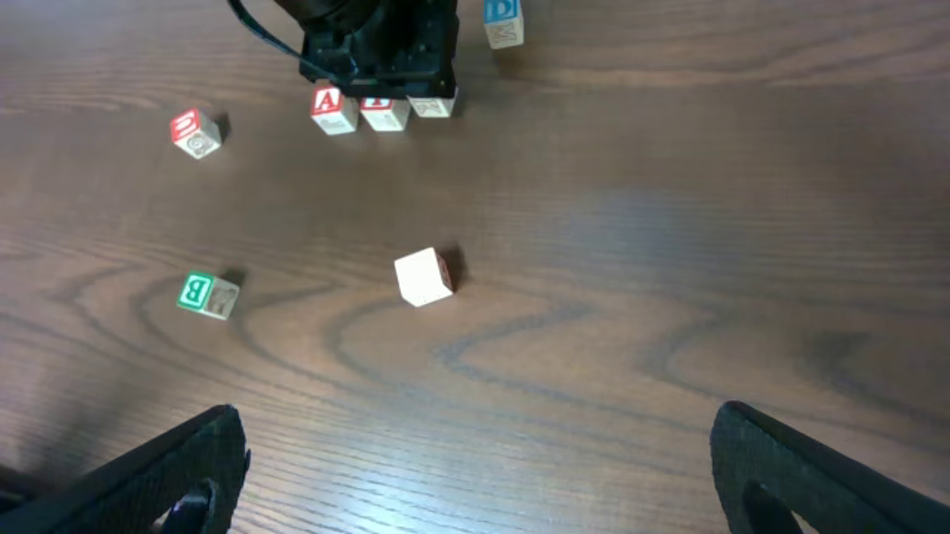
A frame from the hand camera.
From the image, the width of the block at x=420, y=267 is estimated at 3.5 cm.
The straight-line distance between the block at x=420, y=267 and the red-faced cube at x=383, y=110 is 14.8 cm.
